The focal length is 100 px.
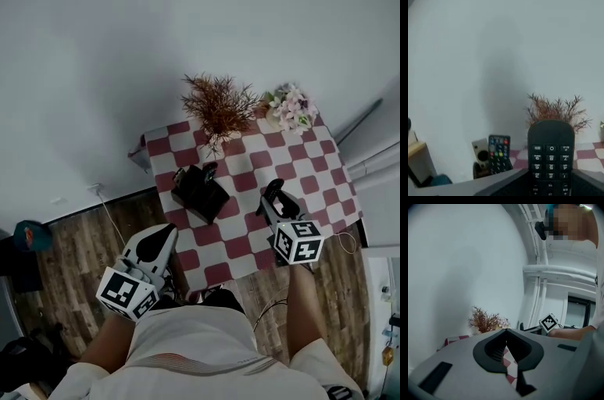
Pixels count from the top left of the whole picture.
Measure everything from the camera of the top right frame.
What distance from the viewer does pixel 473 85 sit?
0.608 m

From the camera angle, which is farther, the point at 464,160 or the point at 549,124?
the point at 464,160

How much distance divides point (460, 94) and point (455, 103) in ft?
0.261

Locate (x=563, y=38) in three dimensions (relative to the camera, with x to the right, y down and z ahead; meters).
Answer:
(0.215, -0.263, 0.371)

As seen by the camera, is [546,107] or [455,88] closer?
[546,107]

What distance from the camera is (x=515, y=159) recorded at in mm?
422

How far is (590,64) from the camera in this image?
328mm

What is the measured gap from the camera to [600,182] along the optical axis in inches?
1.41

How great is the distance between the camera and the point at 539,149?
0.295ft

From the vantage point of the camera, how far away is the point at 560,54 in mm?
386

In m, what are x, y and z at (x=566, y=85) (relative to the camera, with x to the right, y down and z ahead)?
(0.245, -0.061, 0.383)

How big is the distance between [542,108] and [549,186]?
1.147 ft

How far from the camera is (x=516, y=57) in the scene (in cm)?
47.7

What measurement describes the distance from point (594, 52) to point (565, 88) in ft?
0.659

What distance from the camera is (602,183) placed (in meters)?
0.034

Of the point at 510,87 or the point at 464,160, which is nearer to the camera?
the point at 510,87

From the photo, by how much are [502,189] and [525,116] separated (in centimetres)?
44.3
